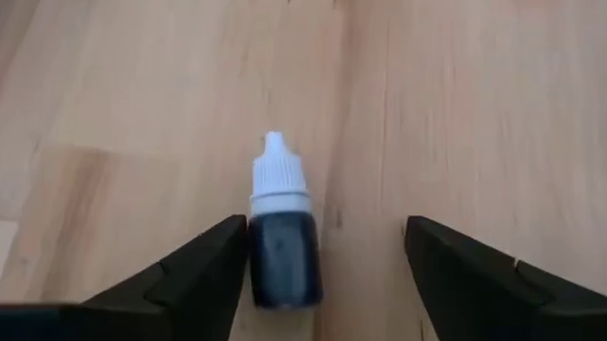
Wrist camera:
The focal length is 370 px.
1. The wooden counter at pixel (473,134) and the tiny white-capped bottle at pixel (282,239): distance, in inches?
2.7 in
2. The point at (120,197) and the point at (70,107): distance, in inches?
1.3 in
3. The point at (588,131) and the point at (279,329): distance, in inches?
4.3 in
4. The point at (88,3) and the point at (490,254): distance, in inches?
5.5 in
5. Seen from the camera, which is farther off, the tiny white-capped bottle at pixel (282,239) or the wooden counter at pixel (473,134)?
the wooden counter
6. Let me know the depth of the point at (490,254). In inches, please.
3.1 in
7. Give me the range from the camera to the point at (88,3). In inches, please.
4.7 in
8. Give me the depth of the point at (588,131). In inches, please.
4.5 in
